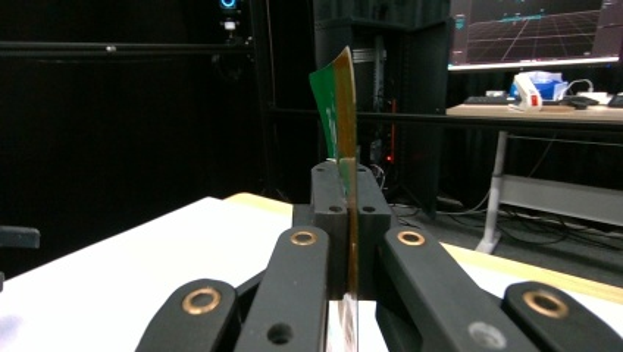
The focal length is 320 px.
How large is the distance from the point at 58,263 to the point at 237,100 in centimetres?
118.6

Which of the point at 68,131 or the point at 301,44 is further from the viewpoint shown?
the point at 301,44

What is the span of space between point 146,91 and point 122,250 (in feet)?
3.13

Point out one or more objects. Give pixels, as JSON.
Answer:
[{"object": "pouch", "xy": [338, 94]}]

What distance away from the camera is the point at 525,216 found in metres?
1.78

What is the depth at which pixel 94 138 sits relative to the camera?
122.0cm

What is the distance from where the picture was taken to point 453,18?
1.41 meters

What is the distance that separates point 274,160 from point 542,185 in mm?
1282

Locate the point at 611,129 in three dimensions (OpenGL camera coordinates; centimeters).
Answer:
(76.9, 11.8, -81.0)

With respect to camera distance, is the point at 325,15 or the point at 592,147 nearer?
the point at 592,147

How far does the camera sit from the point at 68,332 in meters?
0.39

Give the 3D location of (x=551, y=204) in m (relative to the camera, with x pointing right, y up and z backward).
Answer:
(1.088, -0.131, -1.432)

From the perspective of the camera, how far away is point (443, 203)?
2028mm

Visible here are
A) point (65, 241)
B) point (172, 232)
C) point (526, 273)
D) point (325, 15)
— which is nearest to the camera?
point (526, 273)

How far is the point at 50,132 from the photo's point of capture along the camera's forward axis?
1.11 metres

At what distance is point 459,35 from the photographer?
1422mm

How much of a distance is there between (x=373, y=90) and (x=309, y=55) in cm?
74.3

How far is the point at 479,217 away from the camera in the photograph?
1.96 m
